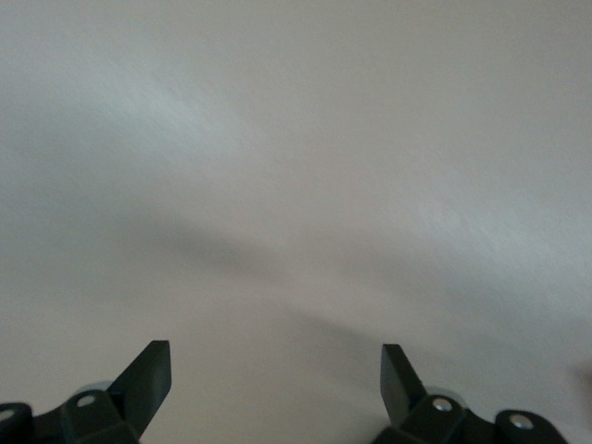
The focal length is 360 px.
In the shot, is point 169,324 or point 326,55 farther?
point 169,324

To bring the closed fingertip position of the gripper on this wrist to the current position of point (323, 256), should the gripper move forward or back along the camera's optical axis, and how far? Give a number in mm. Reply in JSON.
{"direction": "forward", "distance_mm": 112}

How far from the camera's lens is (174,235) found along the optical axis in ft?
0.908

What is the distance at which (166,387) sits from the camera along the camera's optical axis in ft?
0.485

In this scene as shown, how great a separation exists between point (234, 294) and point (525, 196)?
23.5 cm

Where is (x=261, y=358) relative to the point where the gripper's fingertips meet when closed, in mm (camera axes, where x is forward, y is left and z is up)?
(120, 20, -43)

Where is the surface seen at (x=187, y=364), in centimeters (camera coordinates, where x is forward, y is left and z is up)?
(28.6, 8.9, -11.1)

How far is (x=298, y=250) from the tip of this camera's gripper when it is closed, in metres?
0.120

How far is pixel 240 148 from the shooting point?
27.0 centimetres

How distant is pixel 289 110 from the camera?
0.267 metres

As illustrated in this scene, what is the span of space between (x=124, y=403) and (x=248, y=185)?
0.598 feet

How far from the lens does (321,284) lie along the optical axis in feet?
0.912

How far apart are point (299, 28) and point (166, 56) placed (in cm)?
10.0

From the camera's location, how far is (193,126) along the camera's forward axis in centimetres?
26.9

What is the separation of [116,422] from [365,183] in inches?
8.69

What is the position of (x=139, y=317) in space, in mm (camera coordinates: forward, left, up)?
(283, 127, -73)

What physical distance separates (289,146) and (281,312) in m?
0.128

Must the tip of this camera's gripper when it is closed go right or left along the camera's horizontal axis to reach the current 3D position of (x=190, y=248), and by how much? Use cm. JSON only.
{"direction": "left", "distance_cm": 7.4}

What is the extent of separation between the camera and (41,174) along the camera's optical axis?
27.5 cm

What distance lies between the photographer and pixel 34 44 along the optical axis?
26.6 centimetres

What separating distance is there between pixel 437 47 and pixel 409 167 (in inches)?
3.52

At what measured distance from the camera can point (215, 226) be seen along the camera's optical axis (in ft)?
0.904

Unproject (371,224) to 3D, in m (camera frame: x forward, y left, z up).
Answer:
(0.273, -0.055, 0.001)
